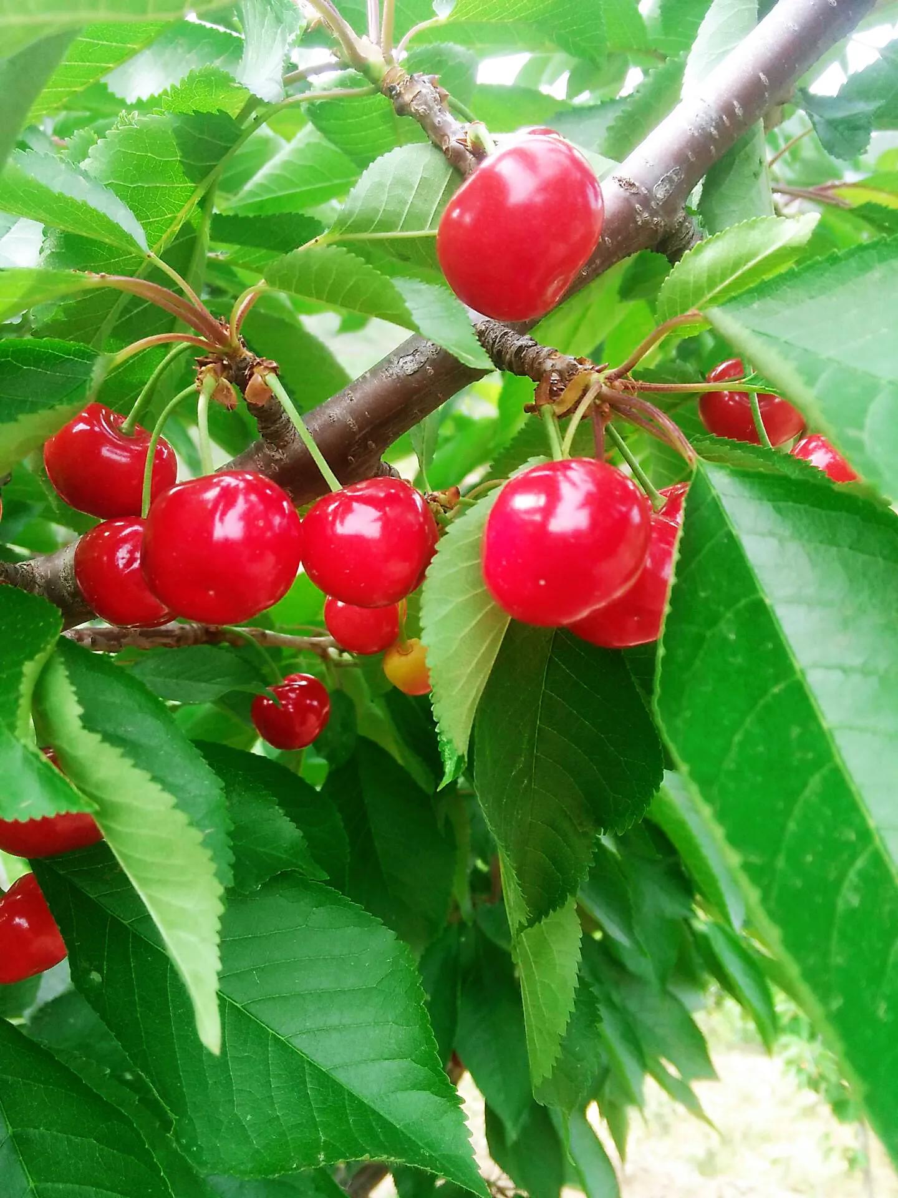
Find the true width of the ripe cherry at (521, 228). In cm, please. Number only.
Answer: 2.5
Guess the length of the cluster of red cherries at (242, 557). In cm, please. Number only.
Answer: 5.8
